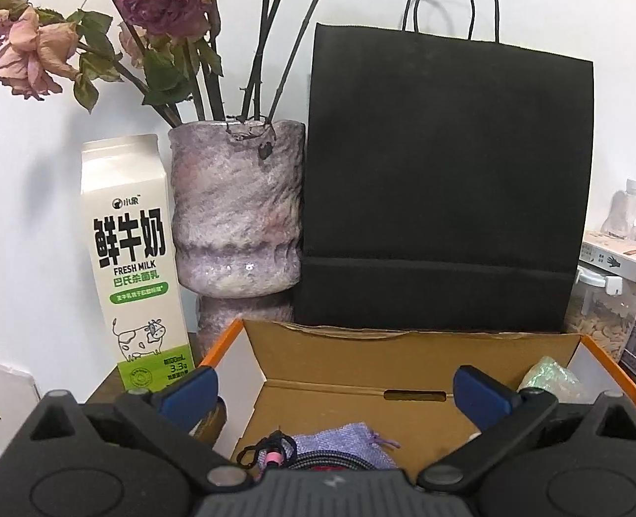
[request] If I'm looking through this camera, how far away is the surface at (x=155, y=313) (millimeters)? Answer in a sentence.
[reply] The surface at (x=155, y=313) has a depth from the camera of 290 millimeters.
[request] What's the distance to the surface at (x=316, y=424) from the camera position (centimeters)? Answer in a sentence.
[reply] The surface at (x=316, y=424) has a depth from the camera of 28.5 centimeters.
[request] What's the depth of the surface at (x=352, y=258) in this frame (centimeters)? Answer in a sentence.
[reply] From the viewpoint of this photo, the surface at (x=352, y=258) is 30.6 centimeters away.
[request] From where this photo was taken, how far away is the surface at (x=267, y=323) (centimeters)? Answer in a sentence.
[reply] Measured from the camera, the surface at (x=267, y=323) is 31.6 centimeters away.
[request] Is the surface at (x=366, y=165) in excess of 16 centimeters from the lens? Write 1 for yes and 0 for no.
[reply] 1
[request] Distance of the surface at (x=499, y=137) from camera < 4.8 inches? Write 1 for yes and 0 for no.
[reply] 0
